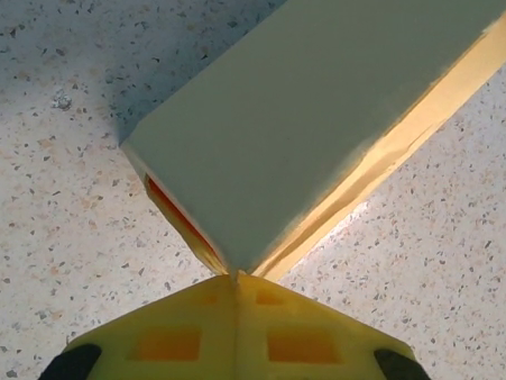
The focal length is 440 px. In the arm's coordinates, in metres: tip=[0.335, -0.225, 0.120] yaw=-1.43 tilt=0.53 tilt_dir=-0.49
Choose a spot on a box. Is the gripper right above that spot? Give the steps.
Box: at (355, 84)
Where the gripper would land: (158, 204)
Offset right in the image ≈ 0.030 m
Offset up in the image ≈ 0.046 m
Image right, in the arm's axes = (cos(yaw), sin(yaw)) = (cos(-1.43), sin(-1.43)) = (0.140, -0.990)
Image up, in the arm's axes = (-sin(yaw), cos(yaw)) = (0.990, 0.140)
Move = offset right · image right + offset up · image up = 0.030 · (0.140, -0.990) + 0.046 · (0.990, 0.140) = (0.050, -0.023) m
Target = tip + move = (0.335, -0.225) + (0.050, -0.023) = (0.385, -0.248) m
Distance to move = √(0.050² + (-0.023)²) = 0.055 m
Lined up (within 0.02 m)? 0.055 ≥ 0.02, so no
